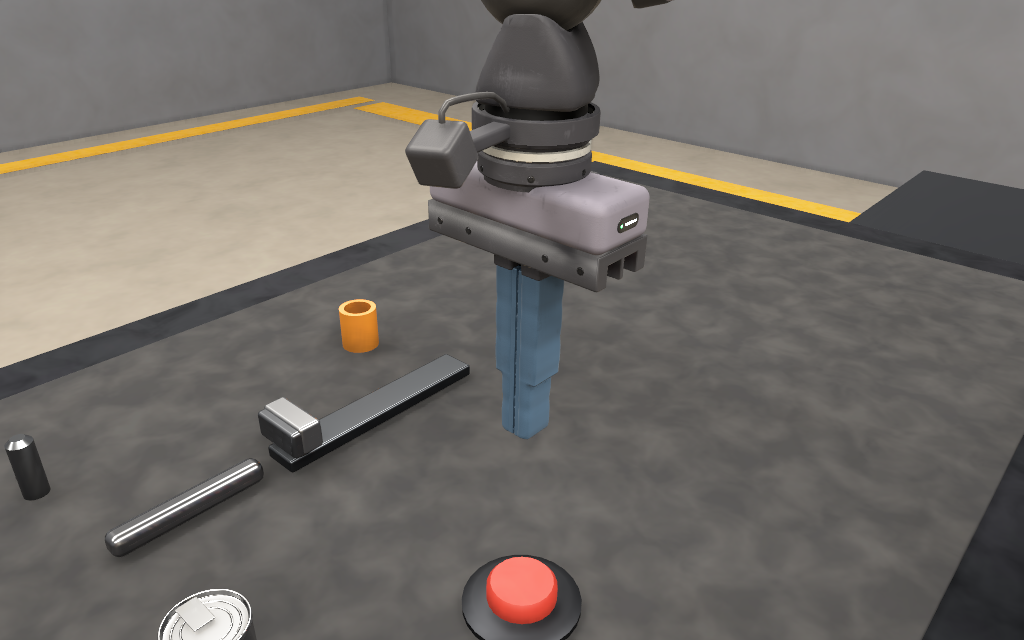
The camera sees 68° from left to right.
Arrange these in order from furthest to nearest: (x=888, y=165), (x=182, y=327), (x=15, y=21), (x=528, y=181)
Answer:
(x=15, y=21)
(x=888, y=165)
(x=182, y=327)
(x=528, y=181)

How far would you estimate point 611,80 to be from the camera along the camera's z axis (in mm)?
5330

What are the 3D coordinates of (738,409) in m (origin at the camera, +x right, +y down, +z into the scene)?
(0.244, 0.096, 0.822)

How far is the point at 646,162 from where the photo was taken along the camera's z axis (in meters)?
4.711

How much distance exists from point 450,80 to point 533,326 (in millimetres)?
6265

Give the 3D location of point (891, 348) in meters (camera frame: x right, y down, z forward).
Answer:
(0.468, 0.035, 0.942)

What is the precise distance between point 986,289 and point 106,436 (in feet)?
3.763

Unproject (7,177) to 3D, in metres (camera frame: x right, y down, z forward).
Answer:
(-2.858, -0.807, 4.328)

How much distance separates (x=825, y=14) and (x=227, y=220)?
3.408 meters

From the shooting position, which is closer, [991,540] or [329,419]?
[991,540]

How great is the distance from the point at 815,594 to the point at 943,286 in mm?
687

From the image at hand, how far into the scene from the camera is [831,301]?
105.6 cm

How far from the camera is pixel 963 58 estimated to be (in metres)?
3.894

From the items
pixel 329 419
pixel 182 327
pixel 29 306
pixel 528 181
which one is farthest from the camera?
pixel 29 306

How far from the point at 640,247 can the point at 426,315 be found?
61.6cm

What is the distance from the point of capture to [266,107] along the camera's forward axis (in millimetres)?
5939

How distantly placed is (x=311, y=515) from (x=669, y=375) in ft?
1.407

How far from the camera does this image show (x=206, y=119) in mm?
5579

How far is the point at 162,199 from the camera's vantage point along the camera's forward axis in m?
4.023

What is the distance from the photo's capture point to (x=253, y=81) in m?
5.875

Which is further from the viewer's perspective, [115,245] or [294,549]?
[115,245]

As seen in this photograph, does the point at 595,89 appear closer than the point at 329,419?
Yes

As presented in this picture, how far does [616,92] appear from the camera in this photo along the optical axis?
5.336 metres
